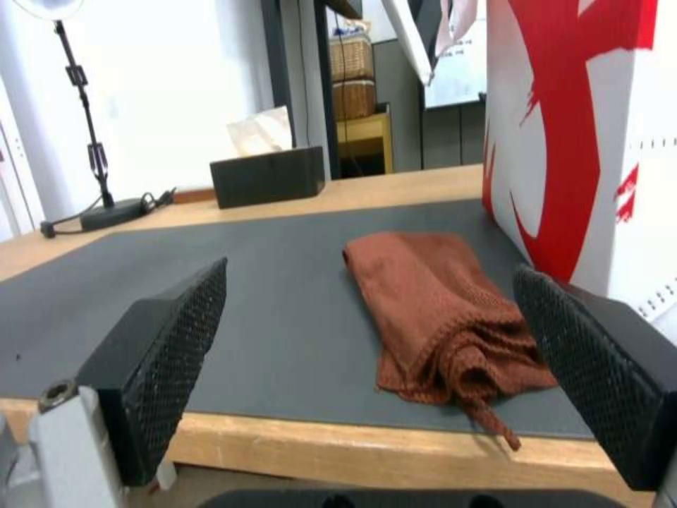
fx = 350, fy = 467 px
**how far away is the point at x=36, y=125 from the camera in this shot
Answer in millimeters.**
1028

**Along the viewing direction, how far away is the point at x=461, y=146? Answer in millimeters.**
2312

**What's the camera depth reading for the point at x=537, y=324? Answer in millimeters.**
108

